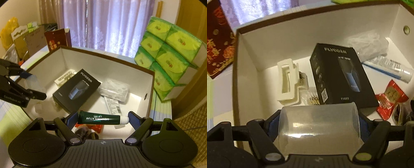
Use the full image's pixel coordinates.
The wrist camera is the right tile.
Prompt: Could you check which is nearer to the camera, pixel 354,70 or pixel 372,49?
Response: pixel 354,70

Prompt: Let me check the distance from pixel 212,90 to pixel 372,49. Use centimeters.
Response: 37

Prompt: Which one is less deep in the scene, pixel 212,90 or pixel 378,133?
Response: pixel 378,133

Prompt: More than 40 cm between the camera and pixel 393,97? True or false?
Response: false

